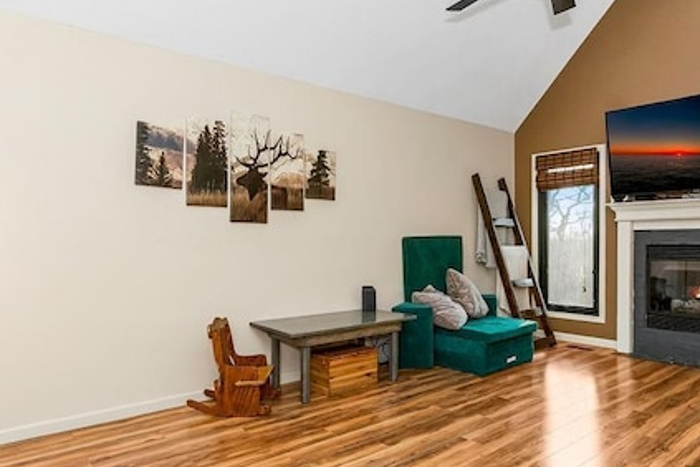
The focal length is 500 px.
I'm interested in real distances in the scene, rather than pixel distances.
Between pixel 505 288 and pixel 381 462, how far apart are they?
136 inches

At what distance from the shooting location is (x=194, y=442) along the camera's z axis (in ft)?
9.80

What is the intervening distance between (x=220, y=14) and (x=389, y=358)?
121 inches

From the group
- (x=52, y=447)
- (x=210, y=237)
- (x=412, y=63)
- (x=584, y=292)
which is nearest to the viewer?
(x=52, y=447)

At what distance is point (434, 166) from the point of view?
551 centimetres

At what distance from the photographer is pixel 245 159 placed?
4.00 metres

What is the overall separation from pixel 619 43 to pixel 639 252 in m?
2.27

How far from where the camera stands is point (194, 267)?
3720mm

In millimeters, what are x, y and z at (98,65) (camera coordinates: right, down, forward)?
(-1689, -1125, 3334)

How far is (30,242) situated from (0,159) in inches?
20.6

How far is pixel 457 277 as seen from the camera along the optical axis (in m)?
5.16

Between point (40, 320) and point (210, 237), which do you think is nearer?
point (40, 320)

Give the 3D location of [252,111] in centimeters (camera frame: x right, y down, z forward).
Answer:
(-80, -99, 406)

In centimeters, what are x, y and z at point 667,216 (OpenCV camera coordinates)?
(317, -17, 498)

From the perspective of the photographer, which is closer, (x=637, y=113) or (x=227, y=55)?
(x=227, y=55)

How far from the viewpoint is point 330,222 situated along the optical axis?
4556 mm

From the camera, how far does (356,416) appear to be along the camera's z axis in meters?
3.44

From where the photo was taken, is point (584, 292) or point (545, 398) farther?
point (584, 292)

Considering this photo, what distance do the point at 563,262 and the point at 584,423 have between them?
10.1 ft

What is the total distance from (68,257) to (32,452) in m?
1.18

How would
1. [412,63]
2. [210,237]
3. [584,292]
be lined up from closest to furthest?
1. [210,237]
2. [412,63]
3. [584,292]

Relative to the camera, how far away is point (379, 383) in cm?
424

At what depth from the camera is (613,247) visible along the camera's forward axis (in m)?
5.53
